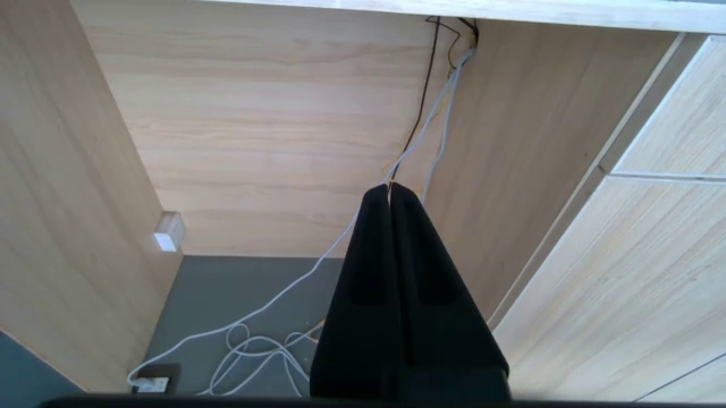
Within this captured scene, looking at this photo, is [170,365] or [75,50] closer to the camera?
[75,50]

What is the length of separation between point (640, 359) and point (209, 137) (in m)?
0.931

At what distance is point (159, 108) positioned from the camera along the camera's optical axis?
32.93 inches

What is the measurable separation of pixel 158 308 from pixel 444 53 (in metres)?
0.971

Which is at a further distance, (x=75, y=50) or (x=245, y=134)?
(x=245, y=134)

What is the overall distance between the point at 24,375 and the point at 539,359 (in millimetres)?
1035

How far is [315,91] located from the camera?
80.3cm

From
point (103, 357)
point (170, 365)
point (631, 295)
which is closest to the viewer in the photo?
point (631, 295)

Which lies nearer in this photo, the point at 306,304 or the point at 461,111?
the point at 461,111

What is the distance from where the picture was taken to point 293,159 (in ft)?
3.051

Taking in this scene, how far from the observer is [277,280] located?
3.702 feet

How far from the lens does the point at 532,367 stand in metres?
0.626

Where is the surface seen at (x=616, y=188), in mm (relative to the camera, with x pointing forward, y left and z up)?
(371, -259, 27)

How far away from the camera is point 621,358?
57.9 centimetres

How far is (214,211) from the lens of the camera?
3.485ft

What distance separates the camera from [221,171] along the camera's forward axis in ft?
3.153

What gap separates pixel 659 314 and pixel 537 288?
175 mm

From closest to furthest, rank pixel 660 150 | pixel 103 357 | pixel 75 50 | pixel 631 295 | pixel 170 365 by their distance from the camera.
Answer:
pixel 660 150, pixel 631 295, pixel 75 50, pixel 103 357, pixel 170 365

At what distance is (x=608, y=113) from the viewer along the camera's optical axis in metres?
0.340

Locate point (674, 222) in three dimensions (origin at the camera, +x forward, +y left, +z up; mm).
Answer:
(394, -337, -7)

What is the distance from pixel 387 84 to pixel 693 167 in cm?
54.2

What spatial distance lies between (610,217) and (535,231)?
0.083 meters

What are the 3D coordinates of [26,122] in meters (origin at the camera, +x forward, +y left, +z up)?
(0.621, 0.531, 0.152)
